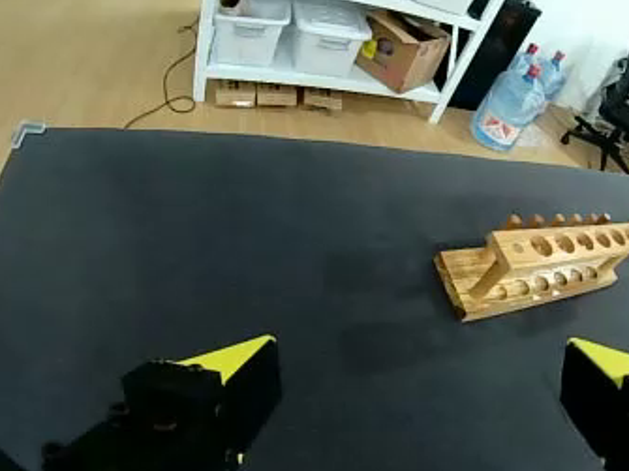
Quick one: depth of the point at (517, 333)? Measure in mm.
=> Close to 322 millimetres.
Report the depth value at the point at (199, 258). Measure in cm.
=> Maybe 30.7 centimetres.
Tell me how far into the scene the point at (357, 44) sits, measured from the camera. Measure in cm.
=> It's roughly 144.7 centimetres from the lens.
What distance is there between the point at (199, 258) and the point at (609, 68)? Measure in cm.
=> Just about 312.8 centimetres.
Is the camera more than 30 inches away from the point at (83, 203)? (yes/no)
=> No.
